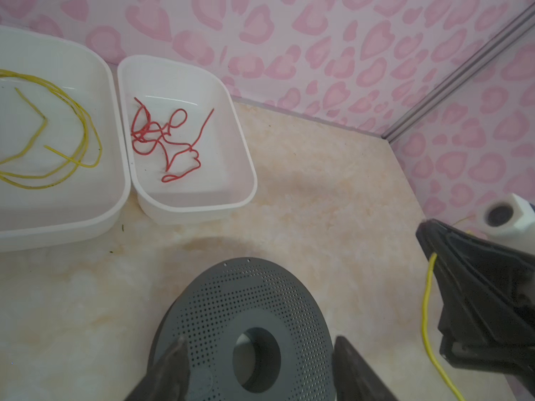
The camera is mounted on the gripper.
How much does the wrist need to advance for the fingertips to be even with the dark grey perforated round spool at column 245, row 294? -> 14.1 centimetres from the fingertips.
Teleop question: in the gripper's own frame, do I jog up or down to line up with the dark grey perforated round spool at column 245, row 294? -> It's down in the gripper's frame.
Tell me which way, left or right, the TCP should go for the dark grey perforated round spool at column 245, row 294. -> Looks like left.
